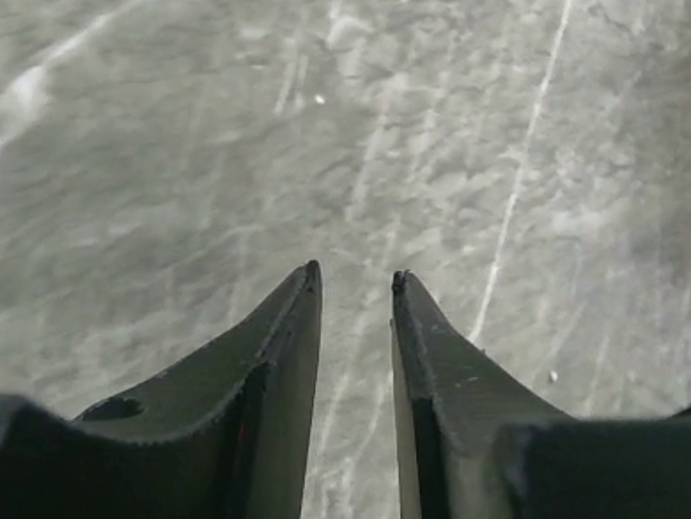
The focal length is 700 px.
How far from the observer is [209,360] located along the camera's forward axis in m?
0.097

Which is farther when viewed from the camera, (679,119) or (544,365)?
(679,119)

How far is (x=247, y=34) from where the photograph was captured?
0.946ft

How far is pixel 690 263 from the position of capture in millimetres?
514

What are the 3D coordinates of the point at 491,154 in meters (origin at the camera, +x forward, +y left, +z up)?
(0.379, -0.081, 0.058)

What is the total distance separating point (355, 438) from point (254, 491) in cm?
30.1

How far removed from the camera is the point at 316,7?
0.303 meters

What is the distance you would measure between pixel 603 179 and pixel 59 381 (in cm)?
33.4

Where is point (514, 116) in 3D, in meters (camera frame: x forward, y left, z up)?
(0.383, -0.096, 0.081)

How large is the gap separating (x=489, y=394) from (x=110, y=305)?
8.87 inches

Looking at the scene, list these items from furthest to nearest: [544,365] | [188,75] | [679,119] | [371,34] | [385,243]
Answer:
[679,119] → [544,365] → [385,243] → [371,34] → [188,75]

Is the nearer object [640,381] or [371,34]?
[371,34]

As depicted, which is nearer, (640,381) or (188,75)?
(188,75)

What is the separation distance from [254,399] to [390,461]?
0.313 m

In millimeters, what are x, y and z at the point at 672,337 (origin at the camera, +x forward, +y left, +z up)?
(518, -249, -59)

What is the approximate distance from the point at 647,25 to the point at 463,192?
0.189 metres

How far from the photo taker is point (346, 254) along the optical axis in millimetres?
338

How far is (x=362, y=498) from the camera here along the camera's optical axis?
375 millimetres

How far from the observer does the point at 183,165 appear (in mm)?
285

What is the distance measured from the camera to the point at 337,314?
1.123 ft

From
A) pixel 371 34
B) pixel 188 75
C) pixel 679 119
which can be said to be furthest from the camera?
pixel 679 119

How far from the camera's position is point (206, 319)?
0.305 m

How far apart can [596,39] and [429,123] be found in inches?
5.57
